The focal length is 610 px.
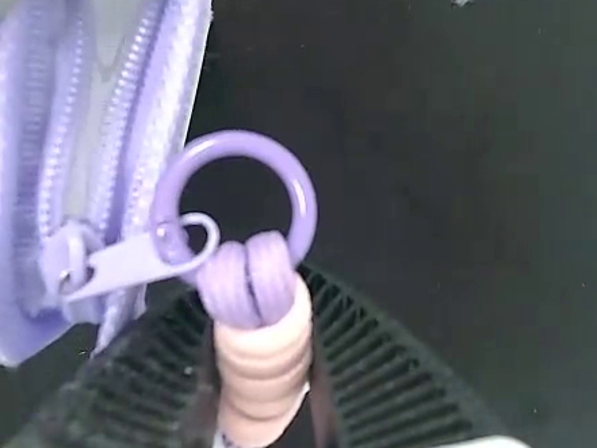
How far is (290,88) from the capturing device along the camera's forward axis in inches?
12.28

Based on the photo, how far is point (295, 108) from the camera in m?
0.313

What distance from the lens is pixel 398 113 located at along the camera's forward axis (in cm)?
33.0

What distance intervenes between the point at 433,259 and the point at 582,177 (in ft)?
0.363

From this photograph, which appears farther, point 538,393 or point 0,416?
point 538,393

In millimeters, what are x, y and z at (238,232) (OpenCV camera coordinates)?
(-30, 4, 310)

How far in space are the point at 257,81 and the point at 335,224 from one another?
8.4 centimetres

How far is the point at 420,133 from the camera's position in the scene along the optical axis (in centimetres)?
33.5

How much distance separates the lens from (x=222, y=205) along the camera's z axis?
0.306 m

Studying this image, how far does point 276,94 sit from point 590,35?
0.660 ft

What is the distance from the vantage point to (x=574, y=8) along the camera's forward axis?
0.359 metres

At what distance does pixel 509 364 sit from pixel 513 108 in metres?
0.149

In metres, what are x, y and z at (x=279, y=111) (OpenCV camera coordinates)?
(-0.010, -0.057, 0.311)

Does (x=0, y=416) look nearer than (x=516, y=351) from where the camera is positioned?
Yes

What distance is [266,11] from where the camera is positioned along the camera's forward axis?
30.6 cm

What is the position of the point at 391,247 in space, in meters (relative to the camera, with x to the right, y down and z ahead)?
(0.051, 0.013, 0.334)

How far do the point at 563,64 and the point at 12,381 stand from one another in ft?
1.108

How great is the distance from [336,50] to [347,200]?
79 mm

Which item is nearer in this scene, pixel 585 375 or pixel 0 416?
pixel 0 416

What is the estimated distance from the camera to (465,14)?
338 mm

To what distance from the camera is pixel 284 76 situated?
1.019 ft
